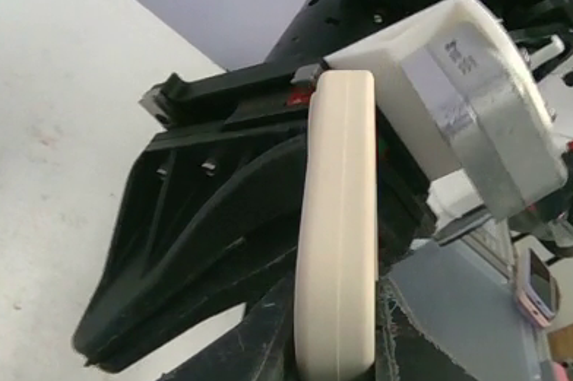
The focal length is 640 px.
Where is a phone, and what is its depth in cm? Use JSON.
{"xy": [537, 288], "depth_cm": 111.1}
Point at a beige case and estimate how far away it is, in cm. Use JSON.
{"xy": [334, 273], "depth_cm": 10.0}
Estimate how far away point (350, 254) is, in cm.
10.2
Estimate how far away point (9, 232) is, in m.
0.450
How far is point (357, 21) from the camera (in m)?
0.237
